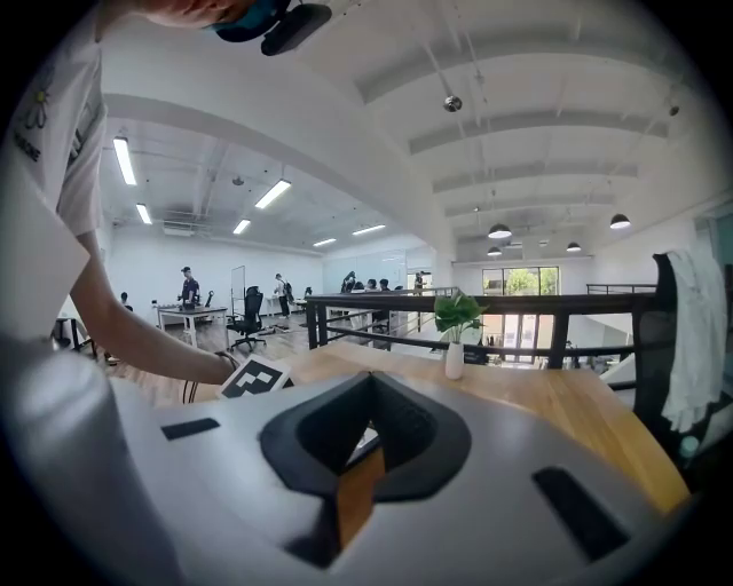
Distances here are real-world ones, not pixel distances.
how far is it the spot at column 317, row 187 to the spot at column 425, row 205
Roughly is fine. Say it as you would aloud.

two hundred fifty centimetres

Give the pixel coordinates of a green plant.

column 456, row 343

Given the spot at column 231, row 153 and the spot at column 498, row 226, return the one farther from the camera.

the spot at column 498, row 226

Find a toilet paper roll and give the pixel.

not found

